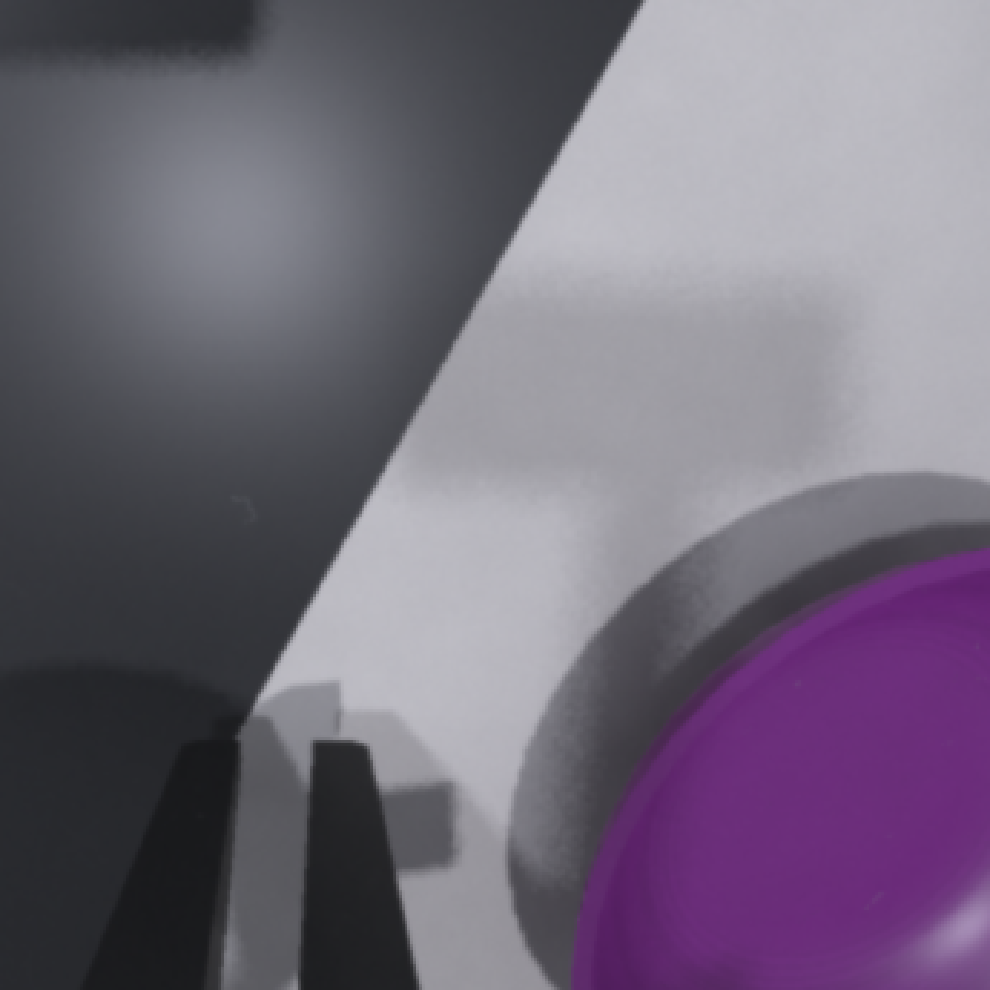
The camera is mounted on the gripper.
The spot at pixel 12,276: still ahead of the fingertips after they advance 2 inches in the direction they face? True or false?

False

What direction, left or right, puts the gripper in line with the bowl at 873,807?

Right

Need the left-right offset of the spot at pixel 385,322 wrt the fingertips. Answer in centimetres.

1.5 centimetres to the right

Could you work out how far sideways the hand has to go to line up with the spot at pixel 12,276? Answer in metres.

0.030 metres to the left

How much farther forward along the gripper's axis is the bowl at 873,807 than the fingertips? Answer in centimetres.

1.6 centimetres

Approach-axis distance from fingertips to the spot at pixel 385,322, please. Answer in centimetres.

3.0 centimetres

